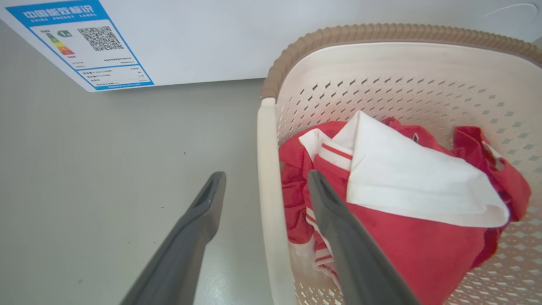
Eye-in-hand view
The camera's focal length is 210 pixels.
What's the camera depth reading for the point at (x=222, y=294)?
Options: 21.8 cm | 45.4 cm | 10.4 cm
21.8 cm
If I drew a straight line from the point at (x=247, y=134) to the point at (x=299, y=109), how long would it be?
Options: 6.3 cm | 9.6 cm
9.6 cm
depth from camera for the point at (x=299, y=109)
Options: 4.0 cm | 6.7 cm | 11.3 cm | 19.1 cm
19.1 cm
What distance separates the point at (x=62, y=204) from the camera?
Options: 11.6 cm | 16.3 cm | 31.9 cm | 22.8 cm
22.8 cm
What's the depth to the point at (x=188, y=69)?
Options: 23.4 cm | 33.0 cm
23.4 cm
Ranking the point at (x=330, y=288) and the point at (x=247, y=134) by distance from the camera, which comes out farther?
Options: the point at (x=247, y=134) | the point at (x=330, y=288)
the point at (x=247, y=134)
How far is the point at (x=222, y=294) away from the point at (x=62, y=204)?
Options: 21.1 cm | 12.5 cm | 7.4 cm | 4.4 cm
21.1 cm
